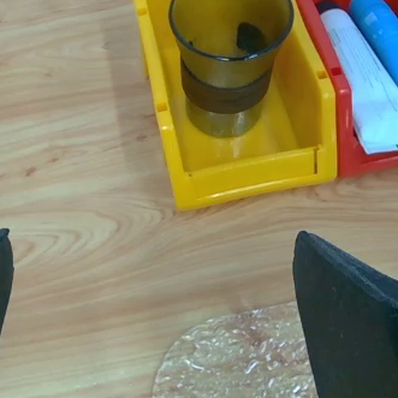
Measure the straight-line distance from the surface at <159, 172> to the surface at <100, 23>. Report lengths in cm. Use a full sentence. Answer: The surface at <159, 172> and the surface at <100, 23> are 17.2 cm apart.
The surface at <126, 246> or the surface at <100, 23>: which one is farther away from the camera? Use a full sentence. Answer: For the surface at <126, 246> versus the surface at <100, 23>, the deeper object is the surface at <100, 23>.
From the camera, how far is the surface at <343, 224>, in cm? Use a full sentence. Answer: From where the picture was taken, the surface at <343, 224> is about 40.3 cm away.
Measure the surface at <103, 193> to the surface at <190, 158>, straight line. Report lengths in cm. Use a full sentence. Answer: The segment joining the surface at <103, 193> and the surface at <190, 158> has a length of 7.6 cm.
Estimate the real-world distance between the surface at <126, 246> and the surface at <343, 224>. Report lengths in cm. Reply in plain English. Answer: Straight-line distance, the surface at <126, 246> to the surface at <343, 224>: 16.4 cm.
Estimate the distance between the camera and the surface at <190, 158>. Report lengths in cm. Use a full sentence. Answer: The surface at <190, 158> is at a depth of 42.4 cm.
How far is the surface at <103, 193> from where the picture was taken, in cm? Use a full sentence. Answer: The surface at <103, 193> has a depth from the camera of 41.2 cm.
